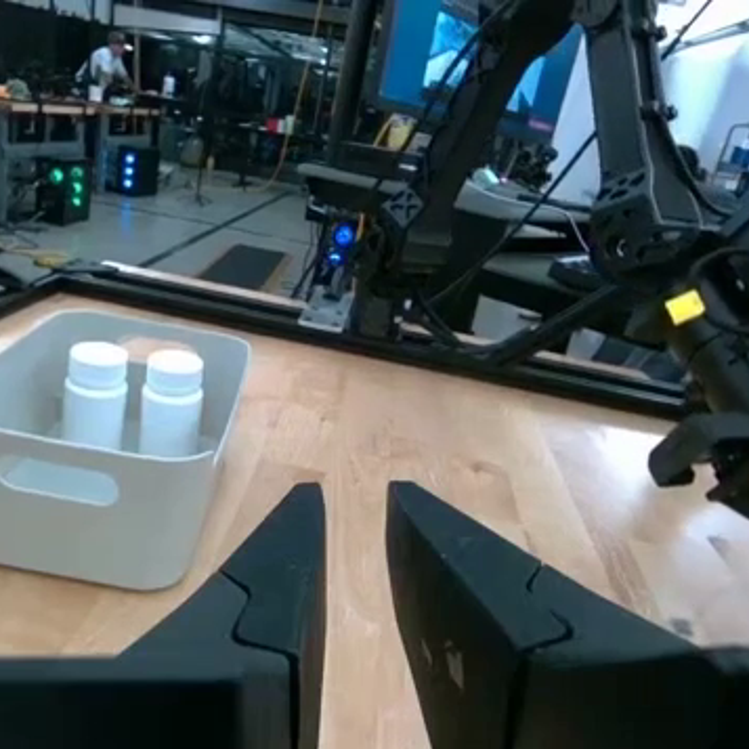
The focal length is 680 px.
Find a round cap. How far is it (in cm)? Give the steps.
Pixel: (97, 357)
Edge pixels: (68, 366), (126, 366)
Span in the image = 126 - 68 = 58 px
Actual span ≈ 3.6 cm
Distance = focal length · actual span / span in the image = 680 · 3.6 / 58 = 42.2 cm
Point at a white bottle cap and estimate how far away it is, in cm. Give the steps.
Pixel: (170, 366)
Edge pixels: (147, 373), (202, 373)
Span in the image = 202 - 147 = 55 px
Actual span ≈ 3.5 cm
Distance = focal length · actual span / span in the image = 680 · 3.5 / 55 = 43.3 cm
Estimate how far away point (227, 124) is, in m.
4.341
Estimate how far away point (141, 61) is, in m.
4.214
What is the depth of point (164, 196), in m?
4.793
